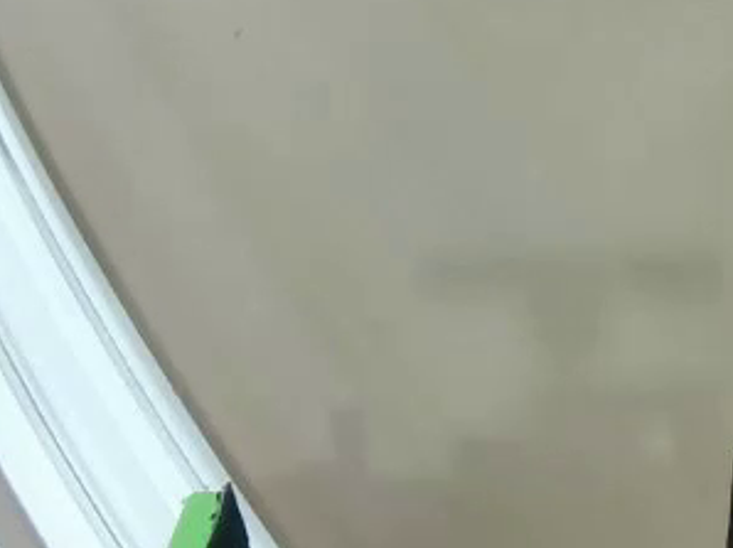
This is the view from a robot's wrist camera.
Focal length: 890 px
The surface at 404,229 to the surface at 28,325, how far? Tell me briefly.
Best guess: 4.9 inches.

Report the depth value at the surface at 616,504. Tell me briefly.
Its depth is about 9.1 inches.

What's the range from the camera to the surface at 28,325? Tell me briefly.
The depth is 10.8 inches.

Range to the surface at 404,229? Tell me briefly.
Close to 9.9 inches.

